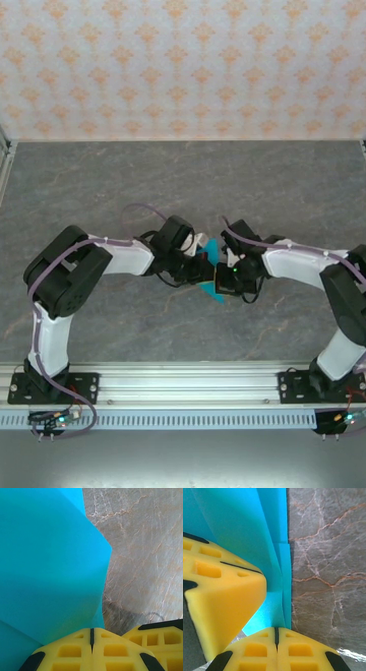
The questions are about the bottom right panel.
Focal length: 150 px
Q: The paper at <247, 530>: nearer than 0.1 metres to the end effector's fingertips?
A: Yep
